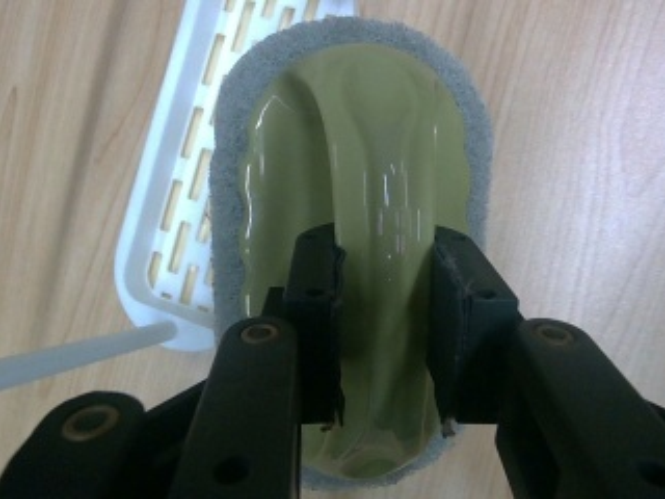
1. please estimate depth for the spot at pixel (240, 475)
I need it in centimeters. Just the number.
5.1
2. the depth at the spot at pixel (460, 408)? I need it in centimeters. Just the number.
8.2
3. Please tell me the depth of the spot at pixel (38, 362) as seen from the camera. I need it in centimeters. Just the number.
11.9
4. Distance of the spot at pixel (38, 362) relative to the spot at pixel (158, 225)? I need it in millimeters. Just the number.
85
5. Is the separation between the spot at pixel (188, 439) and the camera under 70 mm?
yes
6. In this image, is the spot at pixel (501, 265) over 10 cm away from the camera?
yes
